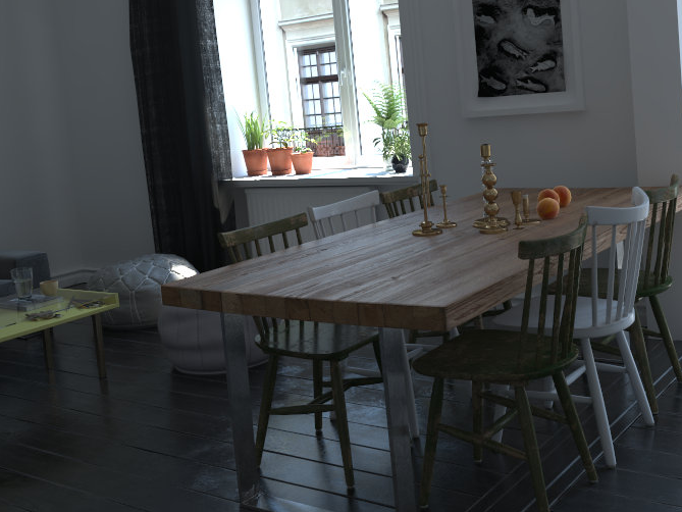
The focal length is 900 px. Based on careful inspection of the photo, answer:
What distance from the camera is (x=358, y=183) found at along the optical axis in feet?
17.2

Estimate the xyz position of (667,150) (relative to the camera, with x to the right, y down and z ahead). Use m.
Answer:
(1.46, -0.47, 3.95)

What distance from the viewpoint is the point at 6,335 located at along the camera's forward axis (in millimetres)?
3955

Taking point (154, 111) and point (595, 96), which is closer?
point (595, 96)

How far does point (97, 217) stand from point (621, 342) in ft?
15.3

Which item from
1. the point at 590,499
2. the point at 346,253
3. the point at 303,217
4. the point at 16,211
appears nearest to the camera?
the point at 590,499

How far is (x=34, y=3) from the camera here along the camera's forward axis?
21.6ft

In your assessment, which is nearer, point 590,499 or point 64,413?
point 590,499

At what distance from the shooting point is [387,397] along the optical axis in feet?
8.07

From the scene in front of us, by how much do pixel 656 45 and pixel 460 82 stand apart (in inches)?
44.1

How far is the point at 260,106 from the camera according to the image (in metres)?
6.27

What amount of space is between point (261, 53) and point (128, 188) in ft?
4.56

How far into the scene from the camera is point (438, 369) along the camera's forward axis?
2604 mm

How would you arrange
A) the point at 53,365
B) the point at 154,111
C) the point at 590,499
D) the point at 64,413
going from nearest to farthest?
the point at 590,499
the point at 64,413
the point at 53,365
the point at 154,111

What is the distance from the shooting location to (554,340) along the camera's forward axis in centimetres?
253

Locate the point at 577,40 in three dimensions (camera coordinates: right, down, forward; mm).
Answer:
(1152, -1048, 4259)

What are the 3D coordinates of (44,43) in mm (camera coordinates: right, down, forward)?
(-2213, -1586, 6660)

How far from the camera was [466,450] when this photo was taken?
3.15m

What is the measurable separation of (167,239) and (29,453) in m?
2.74

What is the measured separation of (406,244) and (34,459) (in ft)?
5.32

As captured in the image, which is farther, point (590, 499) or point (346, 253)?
point (346, 253)

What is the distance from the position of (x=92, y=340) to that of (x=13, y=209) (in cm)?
184

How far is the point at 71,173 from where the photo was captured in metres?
6.91
